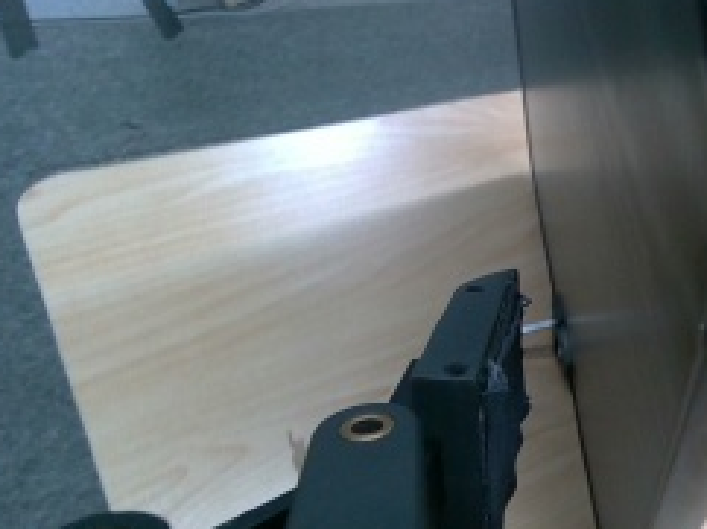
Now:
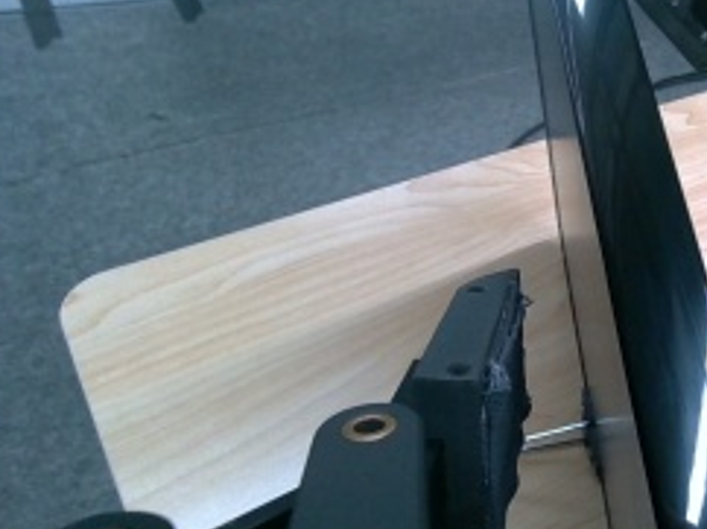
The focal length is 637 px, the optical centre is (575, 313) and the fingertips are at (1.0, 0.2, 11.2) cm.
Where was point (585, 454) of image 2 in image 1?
[556, 362]
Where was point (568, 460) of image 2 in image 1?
[537, 368]
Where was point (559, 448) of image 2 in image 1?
[529, 356]
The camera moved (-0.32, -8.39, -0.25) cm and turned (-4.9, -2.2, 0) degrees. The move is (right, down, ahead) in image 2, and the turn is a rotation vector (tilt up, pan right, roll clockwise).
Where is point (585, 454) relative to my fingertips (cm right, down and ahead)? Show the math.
Same point in image 1: (556, 362)
Lens distortion: small
Corrected for the turn = (556, 362) rotated by (4.9, 2.2, 0) degrees = (580, 307)
Shift in y = 307 - 454 = -147 px
Pixels from centre = 307 - 313 = -6 px
Depth = (focal length × move down - pixels from centre × move ahead) / shift = (637 × (-8.39) - (-6) × (-0.25)) / (-147) = (-5344.43 - 1.5) / (-147) = -5345.93 / (-147) = 36.4 cm
Right of the camera = (x - centre x) × depth / focal length = (585 - 575) × 36.4 / 637 = 0.6 cm
Down from the camera = (y - centre y) × depth / focal length = (454 - 313) × 36.4 / 637 = 8.1 cm
Offset = (right, down, depth) - fingertips = (0.6, 8.1, 36.4) - (1.0, 0.2, 11.2) = (-0.4, 7.9, 25.2) cm
Between the fingers? no
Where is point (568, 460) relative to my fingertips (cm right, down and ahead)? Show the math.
Same point in image 1: (537, 368)
Lens distortion: small
Corrected for the turn = (537, 368) rotated by (4.9, 2.2, 0) degrees = (562, 313)
Shift in y = 313 - 460 = -147 px
Pixels from centre = 313 - 313 = 0 px
Depth = (focal length × move down - pixels from centre × move ahead) / shift = (637 × (-8.39) - 0 × (-0.25)) / (-147) = (-5344.43 - 0) / (-147) = -5344.43 / (-147) = 36.4 cm
Right of the camera = (x - centre x) × depth / focal length = (568 - 575) × 36.4 / 637 = -0.4 cm
Down from the camera = (y - centre y) × depth / focal length = (460 - 313) × 36.4 / 637 = 8.4 cm
Offset = (right, down, depth) - fingertips = (-0.4, 8.4, 36.4) - (1.0, 0.2, 11.2) = (-1.4, 8.2, 25.2) cm
Between the fingers? no
